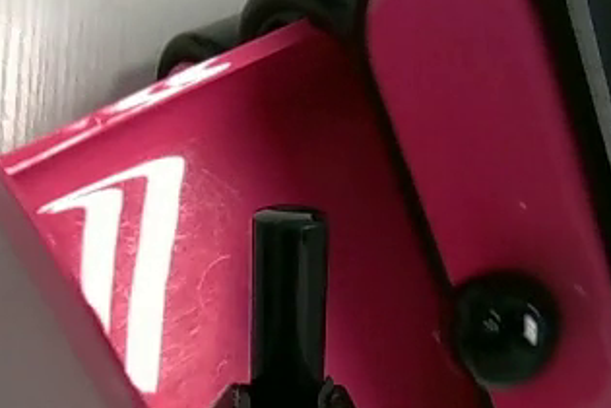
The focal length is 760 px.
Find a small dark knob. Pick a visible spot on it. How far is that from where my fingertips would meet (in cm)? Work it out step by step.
Where the fingertips would meet: pixel (286, 403), depth ≈ 14.9 cm
Small dark knob: pixel (505, 325), depth ≈ 17.9 cm
Ahead = object depth − fingertip depth = 17.9 − 14.9 = 3.0 cm
Right of the fingertips ≈ 5.0 cm
Down from the fingertips ≈ -1.5 cm
Straight-line distance = √(ahead² + right² + down²) = √(3.0² + 5.0² + (-1.5)²) = 6.0 cm
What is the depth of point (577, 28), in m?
0.152
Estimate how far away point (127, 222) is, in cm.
21.1
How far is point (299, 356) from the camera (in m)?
0.134
